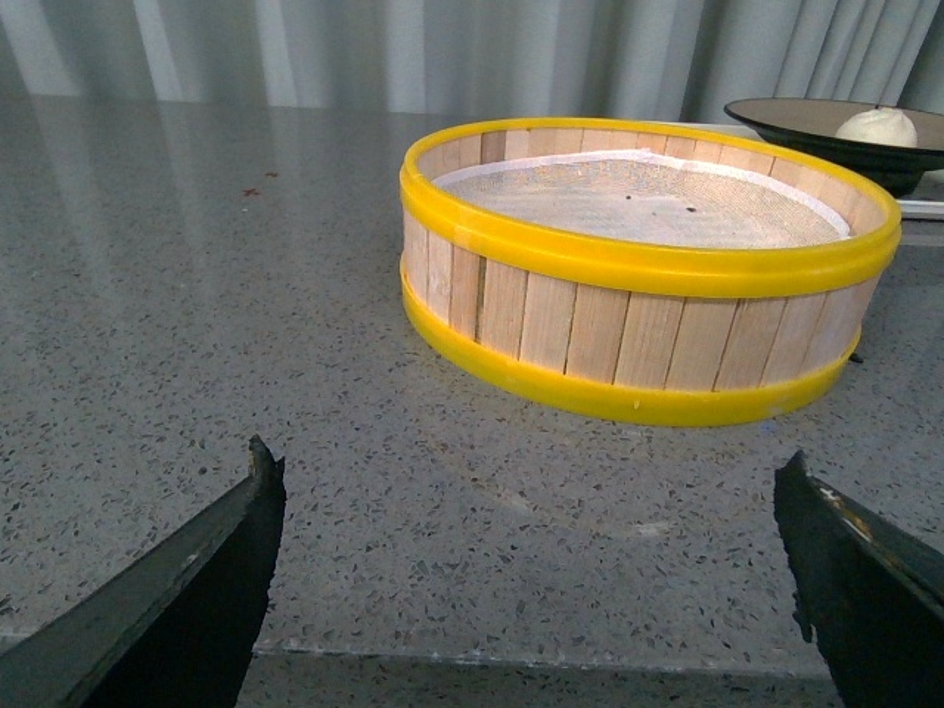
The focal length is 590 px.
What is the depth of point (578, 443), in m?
0.21
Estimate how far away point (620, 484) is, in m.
0.19
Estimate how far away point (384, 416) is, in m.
0.21
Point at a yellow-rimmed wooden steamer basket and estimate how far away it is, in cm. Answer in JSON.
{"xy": [592, 325], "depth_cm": 19.9}
